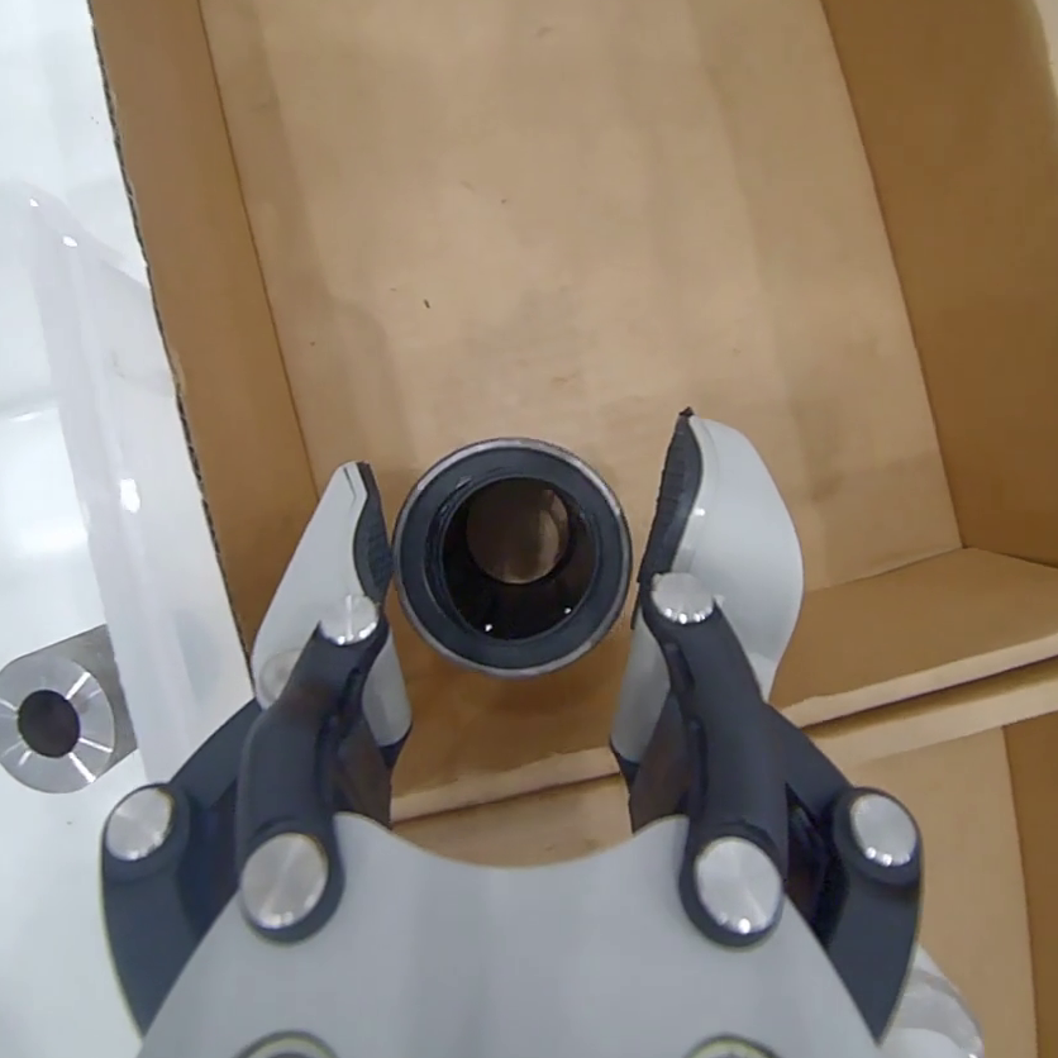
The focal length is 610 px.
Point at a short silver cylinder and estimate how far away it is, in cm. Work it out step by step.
Pixel: (55, 720)
Opposite edges: (35, 652), (82, 787)
Apparent span = √((82 - 35)² + (787 - 652)²) = 143 px
Physical span ≈ 3.7 cm
Depth = focal length × physical span / apparent span = 610 × 3.7 / 143 = 15.8 cm
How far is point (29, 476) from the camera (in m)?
0.20
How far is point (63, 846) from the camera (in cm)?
20.3
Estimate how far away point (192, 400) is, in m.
0.14
